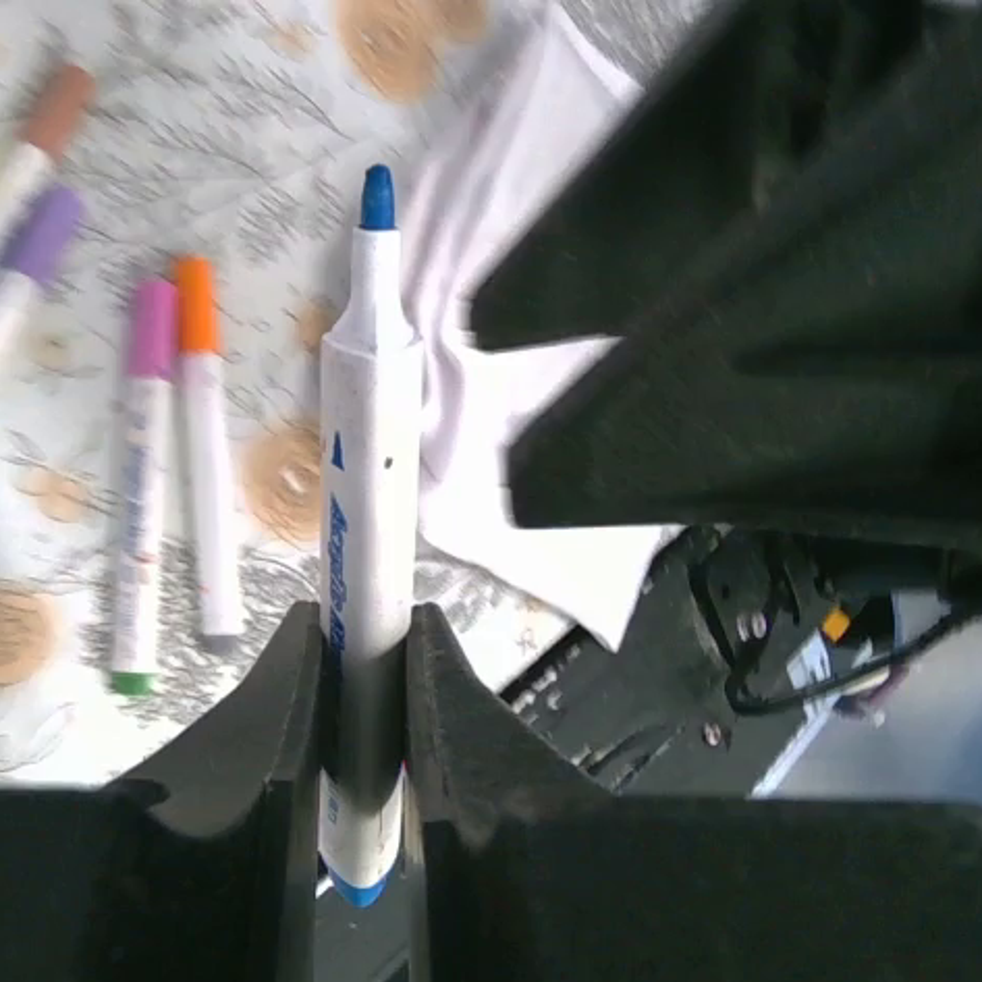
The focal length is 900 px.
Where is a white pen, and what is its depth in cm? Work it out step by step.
Location: (154, 299)
Endpoints: (132, 695), (156, 280)
Span in pixels = sqrt((156 - 132)^2 + (695 - 280)^2) = 416 px
Real span ≈ 12.3 cm
Depth = focal length * real span / span in pixels = 900 * 12.3 / 416 = 26.6 cm
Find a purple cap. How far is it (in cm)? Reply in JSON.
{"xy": [38, 239], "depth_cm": 24.9}
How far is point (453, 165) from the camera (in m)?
0.33
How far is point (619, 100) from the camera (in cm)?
35.8
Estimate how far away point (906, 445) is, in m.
0.12
